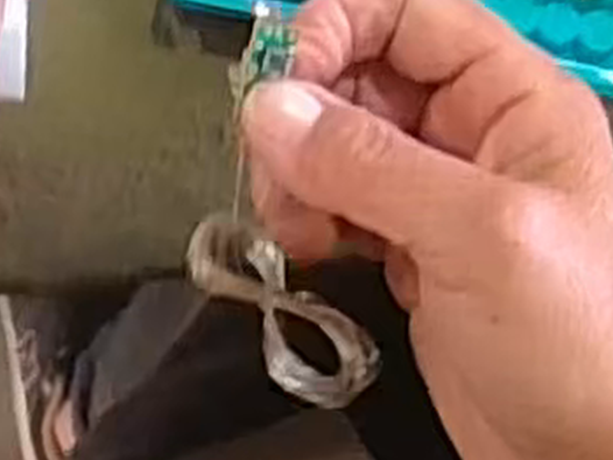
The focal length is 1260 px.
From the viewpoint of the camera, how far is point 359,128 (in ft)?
0.841

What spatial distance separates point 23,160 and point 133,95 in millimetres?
35

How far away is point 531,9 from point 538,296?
12.4 centimetres

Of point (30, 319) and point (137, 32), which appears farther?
point (30, 319)

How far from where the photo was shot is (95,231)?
337 millimetres

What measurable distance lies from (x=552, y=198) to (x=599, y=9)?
0.361 feet

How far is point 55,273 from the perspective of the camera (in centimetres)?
33.8

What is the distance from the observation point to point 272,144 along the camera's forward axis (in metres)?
0.259

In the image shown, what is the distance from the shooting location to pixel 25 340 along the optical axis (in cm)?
82.0

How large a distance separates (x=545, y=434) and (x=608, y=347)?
2.2cm

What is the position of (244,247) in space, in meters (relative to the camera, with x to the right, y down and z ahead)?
(-0.015, 0.004, 0.298)

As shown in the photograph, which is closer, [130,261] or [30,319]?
[130,261]

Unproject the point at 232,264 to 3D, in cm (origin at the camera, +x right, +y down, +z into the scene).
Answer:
(-1.8, 0.8, 29.8)

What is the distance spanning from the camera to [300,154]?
0.257 metres

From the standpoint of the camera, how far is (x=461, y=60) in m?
0.272

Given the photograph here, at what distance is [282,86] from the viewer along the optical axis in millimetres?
261

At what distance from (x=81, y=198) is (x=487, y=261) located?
0.137 m

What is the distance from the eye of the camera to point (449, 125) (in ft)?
0.902

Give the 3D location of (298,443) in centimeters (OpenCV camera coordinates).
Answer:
(-0.3, 7.6, 45.5)

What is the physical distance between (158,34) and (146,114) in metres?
0.023
